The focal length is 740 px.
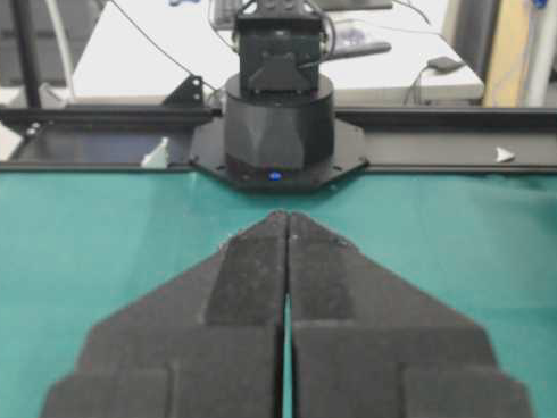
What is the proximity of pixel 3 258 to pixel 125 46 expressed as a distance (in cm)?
63.8

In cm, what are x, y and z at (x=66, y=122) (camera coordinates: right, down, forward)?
(-27.0, -11.1, 94.4)

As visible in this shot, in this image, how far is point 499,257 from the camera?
2.262 feet

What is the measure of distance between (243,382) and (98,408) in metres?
0.016

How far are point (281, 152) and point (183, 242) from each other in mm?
147

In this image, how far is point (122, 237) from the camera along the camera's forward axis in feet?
2.329

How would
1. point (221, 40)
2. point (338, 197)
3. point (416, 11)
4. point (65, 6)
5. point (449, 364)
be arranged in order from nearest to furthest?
1. point (449, 364)
2. point (338, 197)
3. point (221, 40)
4. point (416, 11)
5. point (65, 6)

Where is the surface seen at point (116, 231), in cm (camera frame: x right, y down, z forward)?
(-15.7, 2.2, 71.9)

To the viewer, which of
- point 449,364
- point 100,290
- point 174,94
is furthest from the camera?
point 174,94

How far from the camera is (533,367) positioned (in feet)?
1.842

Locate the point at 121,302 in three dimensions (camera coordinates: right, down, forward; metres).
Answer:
(-0.132, 0.079, 0.622)

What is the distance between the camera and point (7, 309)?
2.005ft

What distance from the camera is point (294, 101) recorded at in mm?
754

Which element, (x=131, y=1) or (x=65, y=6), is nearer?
(x=131, y=1)

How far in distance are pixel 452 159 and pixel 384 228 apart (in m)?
0.184

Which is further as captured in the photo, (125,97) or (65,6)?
(65,6)

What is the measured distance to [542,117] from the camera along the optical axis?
37.20 inches

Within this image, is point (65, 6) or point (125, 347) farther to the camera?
point (65, 6)

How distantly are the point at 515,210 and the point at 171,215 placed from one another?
0.355 m

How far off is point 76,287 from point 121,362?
0.577 metres

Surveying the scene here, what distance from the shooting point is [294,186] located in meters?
0.767

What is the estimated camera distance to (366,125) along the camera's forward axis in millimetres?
947

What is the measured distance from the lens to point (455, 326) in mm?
95
